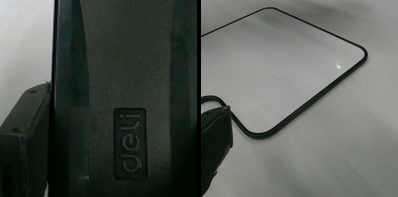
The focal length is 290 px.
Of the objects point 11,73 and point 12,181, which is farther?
point 11,73

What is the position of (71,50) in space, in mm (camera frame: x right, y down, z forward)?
(-8, -14, 83)

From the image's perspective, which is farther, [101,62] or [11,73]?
[11,73]

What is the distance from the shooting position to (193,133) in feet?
0.26

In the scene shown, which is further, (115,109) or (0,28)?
(0,28)

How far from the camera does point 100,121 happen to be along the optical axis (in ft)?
0.26

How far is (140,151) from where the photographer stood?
0.257ft

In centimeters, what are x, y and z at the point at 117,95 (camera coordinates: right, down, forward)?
(0.5, -0.1, 8.1)

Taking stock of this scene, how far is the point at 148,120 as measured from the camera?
8.0cm

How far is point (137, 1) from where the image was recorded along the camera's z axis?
0.277 feet

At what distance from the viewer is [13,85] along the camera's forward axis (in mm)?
201

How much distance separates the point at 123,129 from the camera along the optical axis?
79mm

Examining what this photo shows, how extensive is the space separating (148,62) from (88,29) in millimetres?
20

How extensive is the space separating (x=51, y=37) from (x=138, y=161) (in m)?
0.16

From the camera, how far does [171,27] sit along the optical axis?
0.274 ft

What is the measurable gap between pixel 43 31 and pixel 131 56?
0.15m

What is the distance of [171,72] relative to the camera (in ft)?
0.27

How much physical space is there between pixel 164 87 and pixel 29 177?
0.140ft

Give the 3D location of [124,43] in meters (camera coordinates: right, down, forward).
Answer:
(0.008, -0.016, 0.083)

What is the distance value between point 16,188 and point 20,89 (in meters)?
0.14
